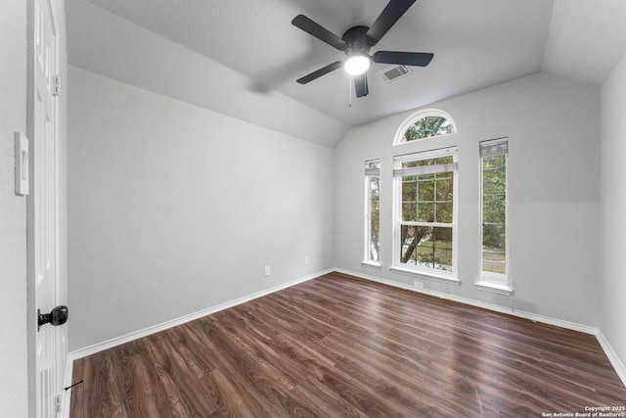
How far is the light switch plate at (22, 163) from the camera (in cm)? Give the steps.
Opposite edges: (21, 132), (22, 196)
Actual size ≈ 14.6 cm
Size in the image = sqrt((22 - 21)^2 + (196 - 132)^2) = 64 px
Focal length ≈ 230 px
Depth = focal length * actual size / size in the image = 230 * 14.6 / 64 = 52.5 cm
